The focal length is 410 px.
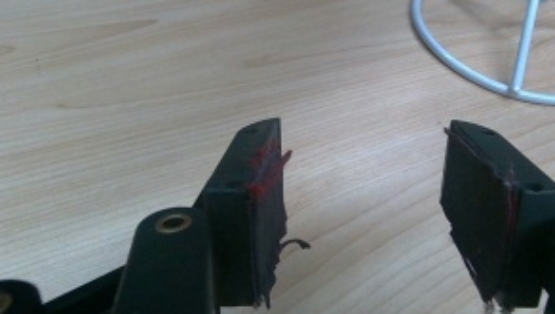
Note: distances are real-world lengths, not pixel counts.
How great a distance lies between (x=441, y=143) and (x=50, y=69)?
198mm

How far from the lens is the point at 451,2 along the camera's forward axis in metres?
0.26

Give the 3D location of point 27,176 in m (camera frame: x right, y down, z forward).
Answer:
(-0.101, 0.007, 0.181)

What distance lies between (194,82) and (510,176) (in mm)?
170

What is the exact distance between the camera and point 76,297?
6.9cm

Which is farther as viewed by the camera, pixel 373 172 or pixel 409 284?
pixel 373 172

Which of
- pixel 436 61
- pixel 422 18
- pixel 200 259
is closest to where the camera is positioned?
pixel 200 259

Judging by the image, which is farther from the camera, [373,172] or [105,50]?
[105,50]

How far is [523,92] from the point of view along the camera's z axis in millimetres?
207

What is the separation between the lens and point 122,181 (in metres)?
0.18

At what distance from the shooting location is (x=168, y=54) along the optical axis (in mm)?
227

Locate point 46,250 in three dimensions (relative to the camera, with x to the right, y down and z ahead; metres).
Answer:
(-0.083, 0.034, 0.162)

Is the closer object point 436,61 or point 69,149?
point 69,149

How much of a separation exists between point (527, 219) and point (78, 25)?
245mm

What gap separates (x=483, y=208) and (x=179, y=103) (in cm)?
15.8

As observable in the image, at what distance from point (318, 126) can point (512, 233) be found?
5.18 inches

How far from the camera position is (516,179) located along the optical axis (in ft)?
0.24

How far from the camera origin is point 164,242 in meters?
0.07

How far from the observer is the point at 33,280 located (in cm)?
15.5

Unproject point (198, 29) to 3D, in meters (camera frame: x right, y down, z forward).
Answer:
(-0.044, -0.073, 0.240)

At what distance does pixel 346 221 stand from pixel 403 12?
0.522ft

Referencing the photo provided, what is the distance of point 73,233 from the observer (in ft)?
0.54

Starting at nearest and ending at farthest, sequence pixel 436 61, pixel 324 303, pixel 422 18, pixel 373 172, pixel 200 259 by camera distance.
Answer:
pixel 200 259 → pixel 324 303 → pixel 373 172 → pixel 436 61 → pixel 422 18
